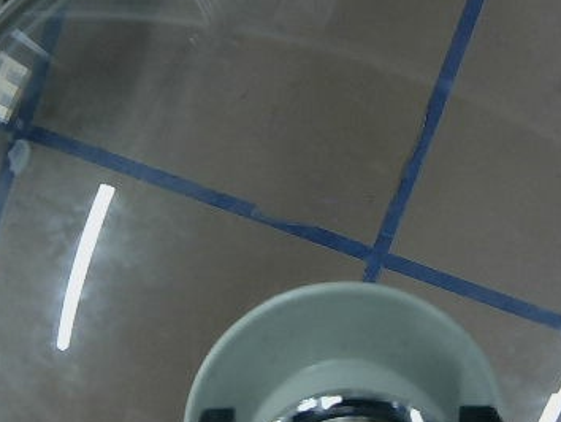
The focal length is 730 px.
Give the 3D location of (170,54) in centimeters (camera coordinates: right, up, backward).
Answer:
(-6.5, 9.2, -42.7)

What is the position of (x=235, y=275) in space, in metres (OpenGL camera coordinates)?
(-0.028, -0.040, -0.462)

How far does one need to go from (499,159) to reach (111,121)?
23.9 cm

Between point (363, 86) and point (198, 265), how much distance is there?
0.151 m

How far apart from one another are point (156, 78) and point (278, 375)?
307 millimetres

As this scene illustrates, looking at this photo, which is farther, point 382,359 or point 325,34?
point 325,34

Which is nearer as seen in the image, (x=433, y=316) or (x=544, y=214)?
(x=433, y=316)

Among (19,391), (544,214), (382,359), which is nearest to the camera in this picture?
(382,359)

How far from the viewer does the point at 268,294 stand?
1.523 feet

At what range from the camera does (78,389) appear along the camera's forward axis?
447 mm

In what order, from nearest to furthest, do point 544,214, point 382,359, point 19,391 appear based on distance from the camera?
point 382,359, point 19,391, point 544,214

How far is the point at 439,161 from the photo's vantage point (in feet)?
1.482

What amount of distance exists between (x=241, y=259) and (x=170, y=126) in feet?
0.308

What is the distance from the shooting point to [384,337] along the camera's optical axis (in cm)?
16.3

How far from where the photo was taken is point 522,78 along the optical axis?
17.02 inches

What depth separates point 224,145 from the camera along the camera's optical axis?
1.472 ft

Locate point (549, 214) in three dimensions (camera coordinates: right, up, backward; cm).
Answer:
(16.8, -0.2, -45.5)

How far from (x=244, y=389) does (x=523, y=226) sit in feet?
1.105

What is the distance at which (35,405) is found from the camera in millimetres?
433

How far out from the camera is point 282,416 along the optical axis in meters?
0.143

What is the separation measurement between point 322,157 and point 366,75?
57mm

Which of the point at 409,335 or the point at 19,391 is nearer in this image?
the point at 409,335

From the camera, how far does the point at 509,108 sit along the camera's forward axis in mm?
440
